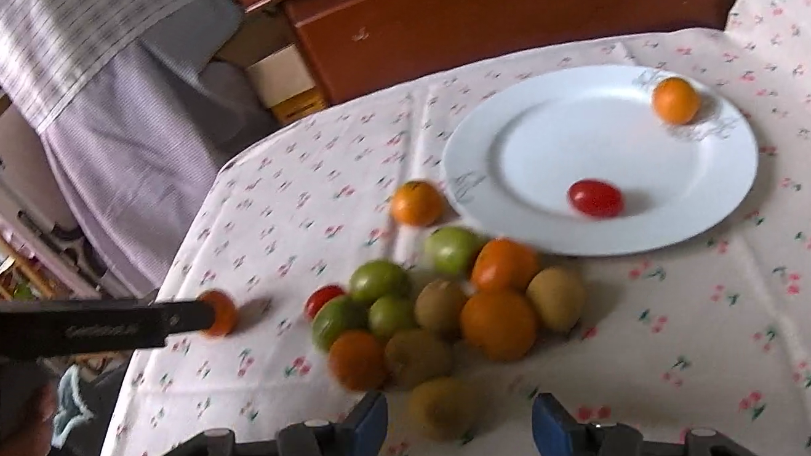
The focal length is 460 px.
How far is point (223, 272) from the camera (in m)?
0.327
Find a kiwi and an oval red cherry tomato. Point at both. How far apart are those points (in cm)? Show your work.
Kiwi: at (417, 354), depth ≈ 19.7 cm
Oval red cherry tomato: at (598, 199), depth ≈ 22.9 cm
Offset in the image plane ≈ 11.9 cm
Depth offset = 22.9 - 19.7 = 3.2 cm
Distance = √(offset in the image plane² + depth offset²) = √(11.9² + 3.2²) = 12.3 cm
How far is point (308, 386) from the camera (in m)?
0.233
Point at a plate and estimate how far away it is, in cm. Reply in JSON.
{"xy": [547, 132], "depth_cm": 30.3}
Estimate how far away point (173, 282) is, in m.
0.346
